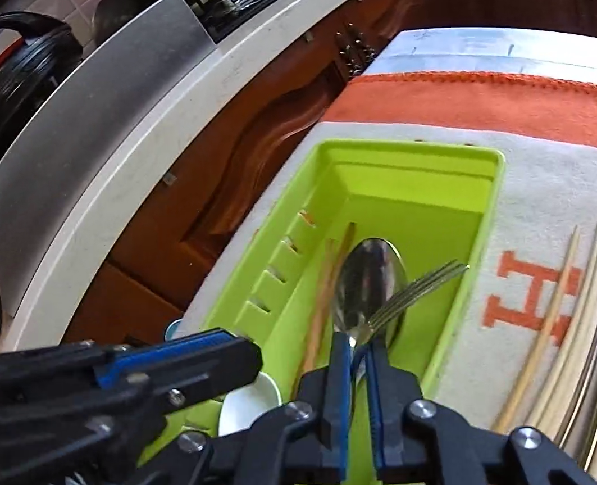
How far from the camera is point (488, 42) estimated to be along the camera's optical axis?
28.5 cm

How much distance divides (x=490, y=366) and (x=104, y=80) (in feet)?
1.22

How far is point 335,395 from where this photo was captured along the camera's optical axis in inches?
3.37

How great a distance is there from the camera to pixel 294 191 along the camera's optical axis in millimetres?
206

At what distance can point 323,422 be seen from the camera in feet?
0.25

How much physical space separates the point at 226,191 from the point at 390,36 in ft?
1.27

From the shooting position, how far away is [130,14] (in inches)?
23.87

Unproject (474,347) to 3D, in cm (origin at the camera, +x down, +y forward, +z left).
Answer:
(5.1, 14.3, -8.3)

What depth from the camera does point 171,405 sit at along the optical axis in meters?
0.09

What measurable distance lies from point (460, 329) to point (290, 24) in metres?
0.35

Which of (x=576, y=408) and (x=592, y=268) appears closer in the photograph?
(x=576, y=408)

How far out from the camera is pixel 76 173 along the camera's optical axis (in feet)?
0.89

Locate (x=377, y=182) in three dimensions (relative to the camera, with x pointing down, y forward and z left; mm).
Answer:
(-39, 213, -50)

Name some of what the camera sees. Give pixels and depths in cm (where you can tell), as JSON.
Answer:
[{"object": "silver metal fork", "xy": [417, 290]}, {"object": "white kitchen counter", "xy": [218, 73], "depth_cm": 28.9}]

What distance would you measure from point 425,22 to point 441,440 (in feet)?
2.37

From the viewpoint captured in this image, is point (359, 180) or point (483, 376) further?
point (359, 180)

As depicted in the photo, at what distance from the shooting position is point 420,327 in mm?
162

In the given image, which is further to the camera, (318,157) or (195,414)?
(318,157)
